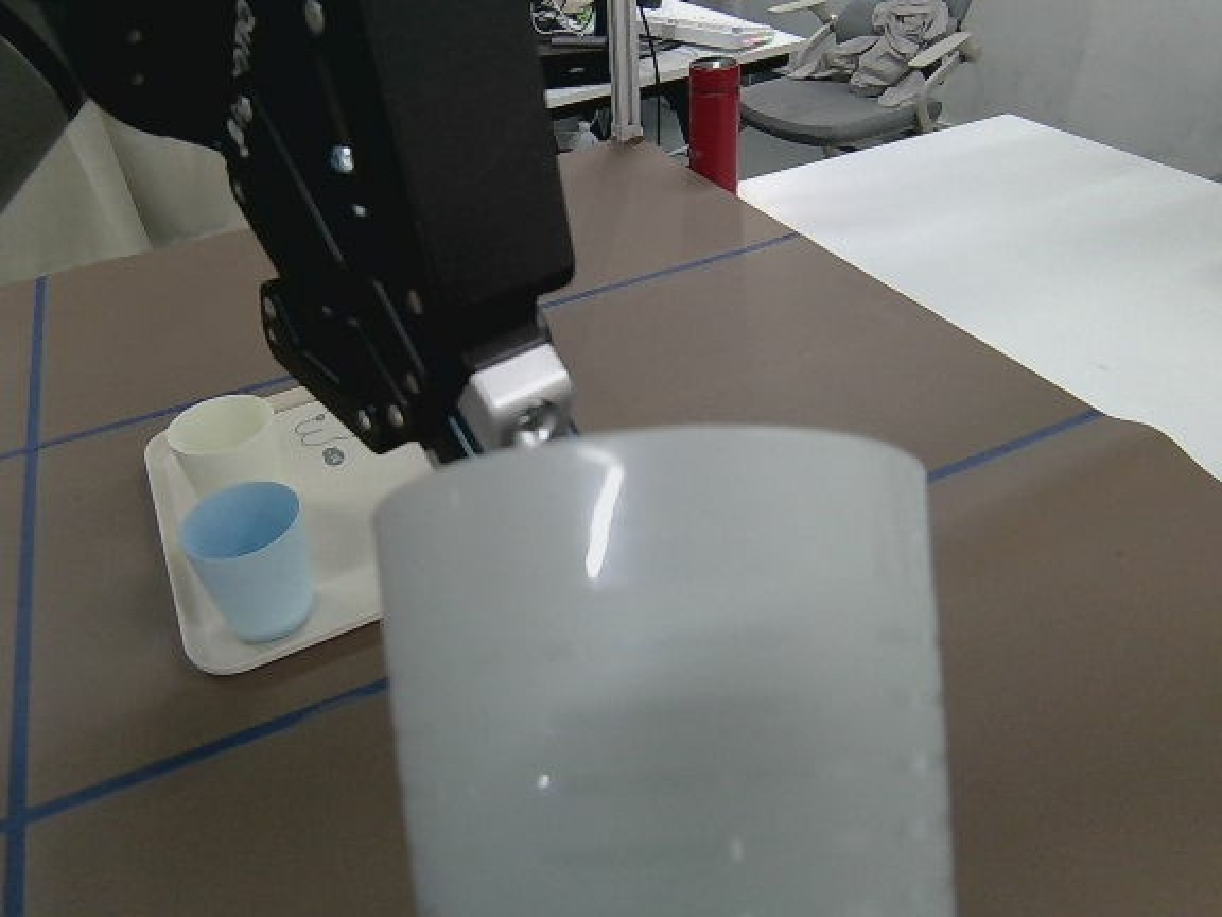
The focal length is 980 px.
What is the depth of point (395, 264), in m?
0.189
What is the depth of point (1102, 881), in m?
0.465
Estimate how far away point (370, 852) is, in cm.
51.2
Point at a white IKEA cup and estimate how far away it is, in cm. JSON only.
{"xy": [662, 652], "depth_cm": 11.7}
